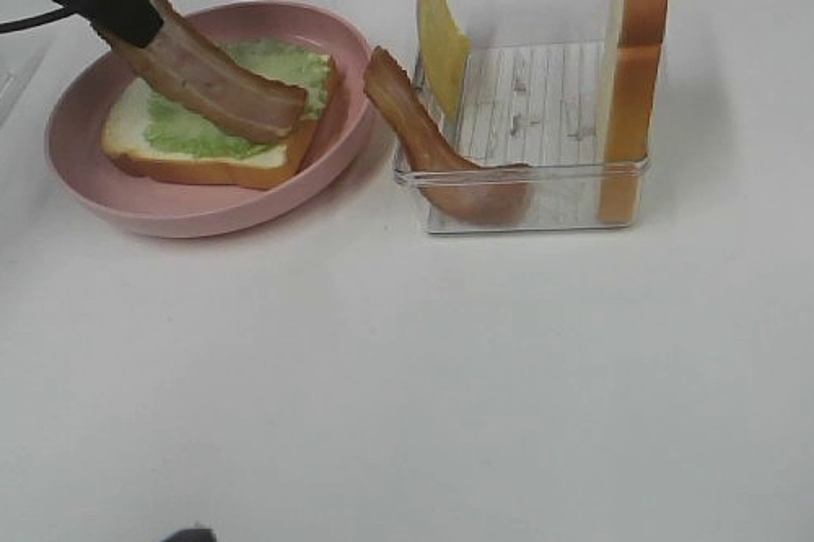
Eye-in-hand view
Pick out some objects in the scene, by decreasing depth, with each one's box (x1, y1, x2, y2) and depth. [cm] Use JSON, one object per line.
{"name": "clear plastic basket", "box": [394, 0, 650, 234], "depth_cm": 52.7}
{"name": "yellow cheese slice", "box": [417, 0, 470, 117], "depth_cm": 50.7}
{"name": "bread slice", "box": [101, 54, 342, 189], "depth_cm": 49.0}
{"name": "pink plate", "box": [46, 2, 374, 238], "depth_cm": 48.7}
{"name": "bread slice", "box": [597, 0, 667, 225], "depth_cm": 35.4}

